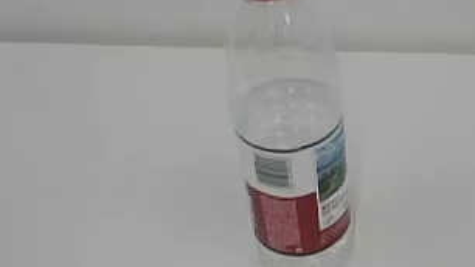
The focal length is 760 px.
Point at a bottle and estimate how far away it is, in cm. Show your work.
Location: (283, 87)
Endpoints: (232, 121), (340, 109)
Span in pixels = sqrt((340 - 232)**2 + (121 - 109)**2) = 109 px
Actual span ~ 5.6 cm
Depth = focal length * actual span / span in pixels = 760 * 5.6 / 109 = 39.0 cm
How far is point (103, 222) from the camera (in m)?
0.511
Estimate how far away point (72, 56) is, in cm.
64.2
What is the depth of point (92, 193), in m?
0.530
